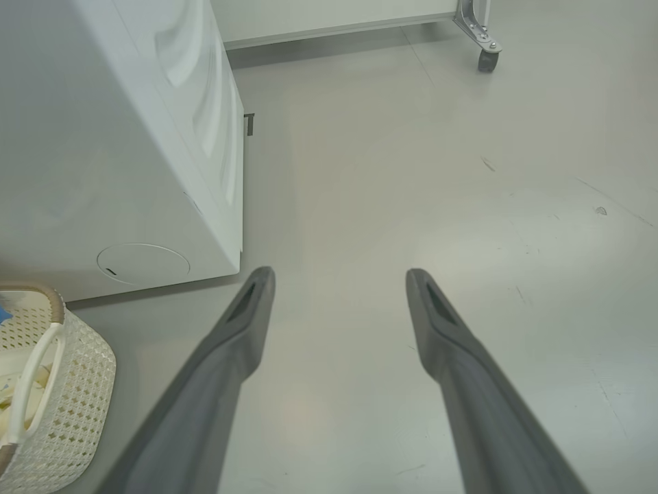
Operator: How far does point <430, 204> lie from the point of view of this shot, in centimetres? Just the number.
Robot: 52.2
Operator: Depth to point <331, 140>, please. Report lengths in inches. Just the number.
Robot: 24.6
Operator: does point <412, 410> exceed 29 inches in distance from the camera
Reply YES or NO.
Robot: NO.
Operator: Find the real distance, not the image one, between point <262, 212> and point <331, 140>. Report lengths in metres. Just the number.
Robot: 0.199
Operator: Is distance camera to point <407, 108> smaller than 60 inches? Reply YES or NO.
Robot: YES.
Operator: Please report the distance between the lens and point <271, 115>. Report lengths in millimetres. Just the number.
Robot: 684
